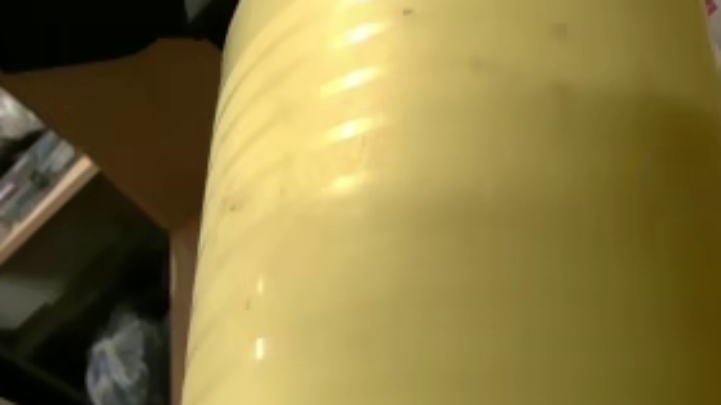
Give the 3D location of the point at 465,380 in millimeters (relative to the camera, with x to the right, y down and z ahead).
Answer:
(8, 14, 64)

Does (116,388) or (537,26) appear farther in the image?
(116,388)

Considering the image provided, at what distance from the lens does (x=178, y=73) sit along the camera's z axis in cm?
95.7

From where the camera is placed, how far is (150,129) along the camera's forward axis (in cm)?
98.7

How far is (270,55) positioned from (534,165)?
3.4cm

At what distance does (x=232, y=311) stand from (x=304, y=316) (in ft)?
0.033

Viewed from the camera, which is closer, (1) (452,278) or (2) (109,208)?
(1) (452,278)

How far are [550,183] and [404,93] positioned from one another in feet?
0.053

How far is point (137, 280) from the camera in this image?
2.497 metres

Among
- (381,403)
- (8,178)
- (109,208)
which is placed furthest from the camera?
(109,208)

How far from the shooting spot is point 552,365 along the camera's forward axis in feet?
0.208

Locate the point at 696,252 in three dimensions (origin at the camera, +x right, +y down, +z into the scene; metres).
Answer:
(0.030, 0.005, 0.072)

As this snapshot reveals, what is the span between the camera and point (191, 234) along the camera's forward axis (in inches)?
40.25

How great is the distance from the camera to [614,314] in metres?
0.066

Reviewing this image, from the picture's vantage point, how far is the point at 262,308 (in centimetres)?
7.5

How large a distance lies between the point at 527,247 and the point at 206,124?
0.952m

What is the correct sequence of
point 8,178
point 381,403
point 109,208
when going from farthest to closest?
point 109,208, point 8,178, point 381,403

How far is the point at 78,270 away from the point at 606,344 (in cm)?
252.2

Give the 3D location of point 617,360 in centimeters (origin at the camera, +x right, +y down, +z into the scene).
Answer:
(2.0, 1.2, 6.4)

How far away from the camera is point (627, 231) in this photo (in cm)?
6.9

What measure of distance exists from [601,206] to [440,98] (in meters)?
0.017

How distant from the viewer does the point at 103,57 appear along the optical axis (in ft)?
0.854

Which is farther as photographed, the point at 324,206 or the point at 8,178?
the point at 8,178
